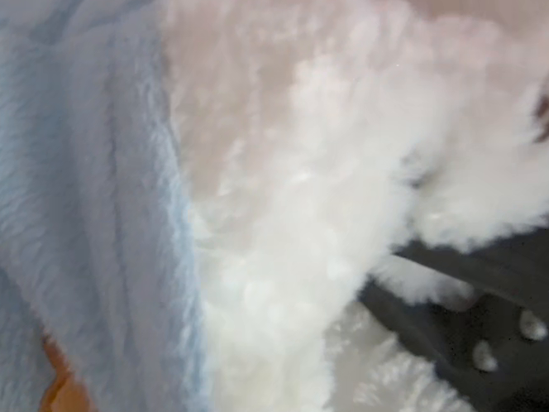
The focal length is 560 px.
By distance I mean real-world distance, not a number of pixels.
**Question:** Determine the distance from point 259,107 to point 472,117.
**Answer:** approx. 4.5 cm

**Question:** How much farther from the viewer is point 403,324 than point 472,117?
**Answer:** approx. 4.4 cm

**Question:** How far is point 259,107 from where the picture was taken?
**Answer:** approx. 8.7 cm

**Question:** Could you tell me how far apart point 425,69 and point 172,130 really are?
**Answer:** approx. 4.8 cm

